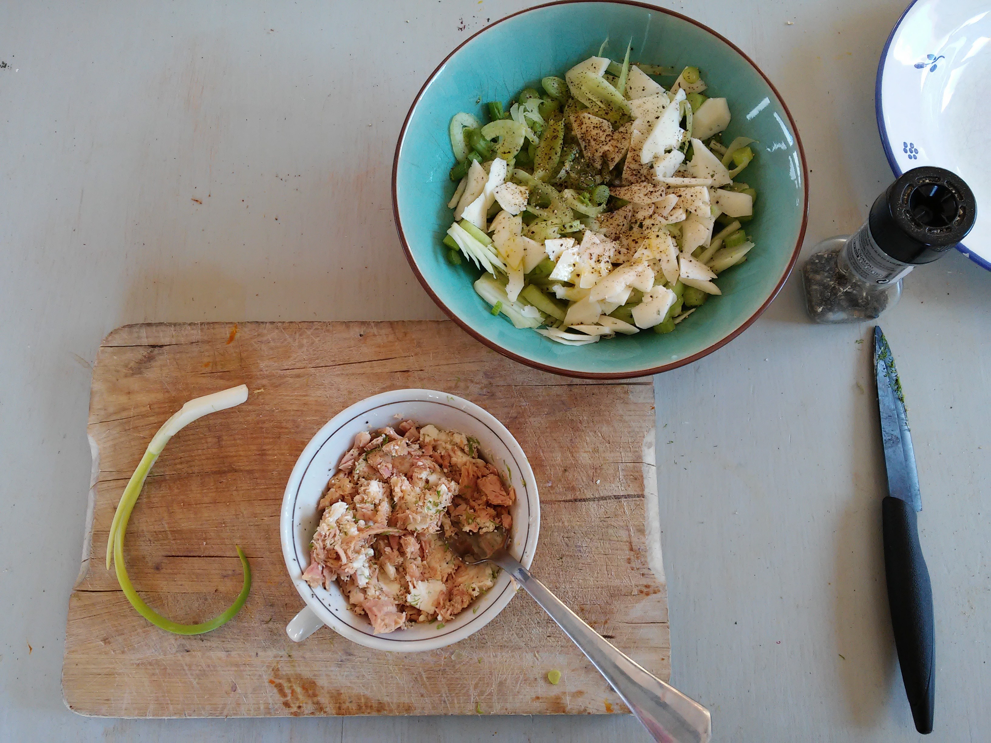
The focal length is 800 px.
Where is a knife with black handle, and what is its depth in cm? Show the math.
Pixel: (904, 544)
Opposite edges: (877, 327), (924, 731)
Apparent size = √((924 − 877)² + (731 − 327)²) = 407 px
True size ≈ 21.4 cm
Depth = focal length × true size ÷ apparent size = 800 × 21.4 ÷ 407 = 42.1 cm
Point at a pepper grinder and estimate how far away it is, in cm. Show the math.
Pixel: (887, 246)
Opposite edges: (810, 313), (964, 182)
Apparent size = √((964 − 810)² + (313 − 182)²) = 202 px
True size ≈ 9.9 cm
Depth = focal length × true size ÷ apparent size = 800 × 9.9 ÷ 202 = 39.2 cm
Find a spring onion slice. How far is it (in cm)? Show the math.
Pixel: (131, 501)
Opposite edges: (157, 626), (186, 402)
Apparent size = √((186 − 157)² + (626 − 402)²) = 226 px
True size ≈ 11.6 cm
Depth = focal length × true size ÷ apparent size = 800 × 11.6 ÷ 226 = 41.1 cm
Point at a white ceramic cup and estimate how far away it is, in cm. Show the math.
Pixel: (327, 465)
Opposite edges: (297, 641), (485, 411)
Apparent size = √((485 − 297)² + (641 − 411)²) = 297 px
True size ≈ 13.8 cm
Depth = focal length × true size ÷ apparent size = 800 × 13.8 ÷ 297 = 37.2 cm
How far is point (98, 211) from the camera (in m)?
0.492
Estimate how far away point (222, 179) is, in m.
0.491
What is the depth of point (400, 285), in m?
0.471
